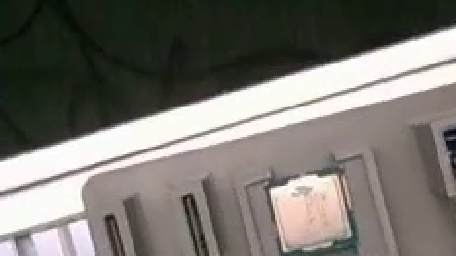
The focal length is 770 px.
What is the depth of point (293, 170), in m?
0.364
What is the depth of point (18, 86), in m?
1.212
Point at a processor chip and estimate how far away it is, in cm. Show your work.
Pixel: (310, 204)
Edges: (303, 174), (319, 253)
Apparent size = √((319 − 303)² + (253 − 174)²) = 81 px
Real size ≈ 3.7 cm
Distance from the camera = focal length × real size ÷ apparent size = 770 × 3.7 ÷ 81 = 35.2 cm
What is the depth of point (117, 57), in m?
1.211
